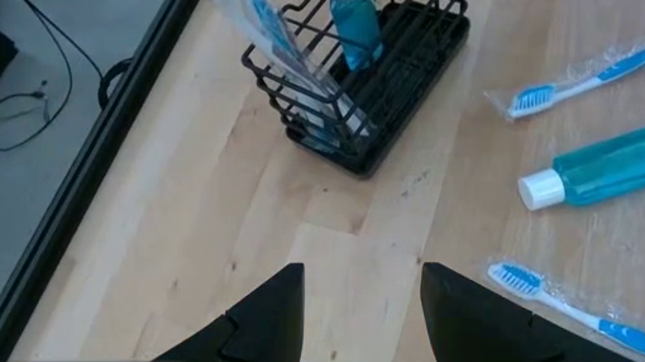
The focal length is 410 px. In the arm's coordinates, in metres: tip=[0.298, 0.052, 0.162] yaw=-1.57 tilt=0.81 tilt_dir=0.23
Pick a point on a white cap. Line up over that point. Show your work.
White cap: pixel (540, 186)
Going straight down, the gripper lands at: (403, 344)
Gap right in the image ≈ 0.093 m
Gap up in the image ≈ 0.087 m
Image right, in the arm's axes = (cos(yaw), sin(yaw)) = (cos(-1.57), sin(-1.57)) = (0.001, -1.000)
Image up, in the arm's axes = (-sin(yaw), cos(yaw)) = (1.000, 0.001)
Move = gap right × image right + gap up × image up = 0.093 × (0.001, -1.000) + 0.087 × (1.000, 0.001) = (0.087, -0.093) m
Target = tip + move = (0.298, 0.052) + (0.087, -0.093) = (0.385, -0.041) m
Length of the move = √(0.087² + (-0.093)²) = 0.127 m
Lined up already (within 0.02 m)? 0.127 ≥ 0.02, so no
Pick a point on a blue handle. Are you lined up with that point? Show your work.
Blue handle: pixel (627, 334)
Going straight down, the gripper lands at: (403, 344)
Gap right in the image ≈ 0.124 m
Gap up in the image ≈ 0.000 m
Image right, in the arm's axes = (cos(yaw), sin(yaw)) = (cos(-1.57), sin(-1.57)) = (0.001, -1.000)
Image up, in the arm's axes = (-sin(yaw), cos(yaw)) = (1.000, 0.001)
Move = gap right × image right + gap up × image up = 0.124 × (0.001, -1.000) + 0.000 × (1.000, 0.001) = (0.000, -0.124) m
Target = tip + move = (0.298, 0.052) + (0.000, -0.124) = (0.298, -0.072) m
Length of the move = √(0.000² + (-0.124)²) = 0.124 m
Lined up (within 0.02 m)? 0.124 ≥ 0.02, so no
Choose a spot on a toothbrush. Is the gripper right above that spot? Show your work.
Toothbrush: pixel (517, 279)
Going straight down, the gripper lands at: (403, 344)
Gap right in the image ≈ 0.071 m
Gap up in the image ≈ 0.033 m
Image right, in the arm's axes = (cos(yaw), sin(yaw)) = (cos(-1.57), sin(-1.57)) = (0.001, -1.000)
Image up, in the arm's axes = (-sin(yaw), cos(yaw)) = (1.000, 0.001)
Move = gap right × image right + gap up × image up = 0.071 × (0.001, -1.000) + 0.033 × (1.000, 0.001) = (0.033, -0.071) m
Target = tip + move = (0.298, 0.052) + (0.033, -0.071) = (0.331, -0.019) m
Length of the move = √(0.033² + (-0.071)²) = 0.078 m
Lined up (within 0.02 m)? 0.078 ≥ 0.02, so no
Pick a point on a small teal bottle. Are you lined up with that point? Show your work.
Small teal bottle: pixel (639, 158)
Going straight down, the gripper lands at: (403, 344)
Gap right in the image ≈ 0.152 m
Gap up in the image ≈ 0.099 m
Image right, in the arm's axes = (cos(yaw), sin(yaw)) = (cos(-1.57), sin(-1.57)) = (0.001, -1.000)
Image up, in the arm's axes = (-sin(yaw), cos(yaw)) = (1.000, 0.001)
Move = gap right × image right + gap up × image up = 0.152 × (0.001, -1.000) + 0.099 × (1.000, 0.001) = (0.099, -0.152) m
Target = tip + move = (0.298, 0.052) + (0.099, -0.152) = (0.397, -0.100) m
Length of the move = √(0.099² + (-0.152)²) = 0.181 m
Lined up (within 0.02 m)? 0.181 ≥ 0.02, so no
